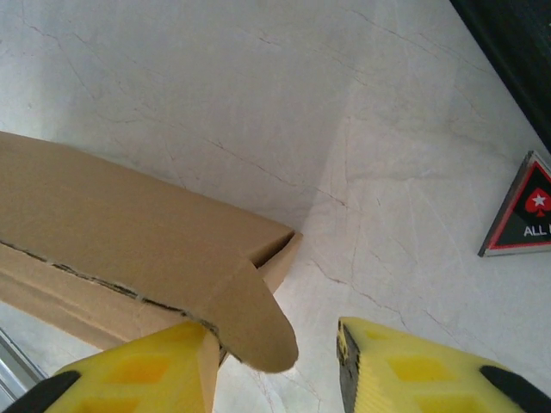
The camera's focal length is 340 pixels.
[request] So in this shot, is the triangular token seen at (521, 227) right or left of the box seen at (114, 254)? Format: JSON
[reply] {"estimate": "right"}
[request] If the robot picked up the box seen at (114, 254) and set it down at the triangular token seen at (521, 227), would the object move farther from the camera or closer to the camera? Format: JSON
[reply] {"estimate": "farther"}
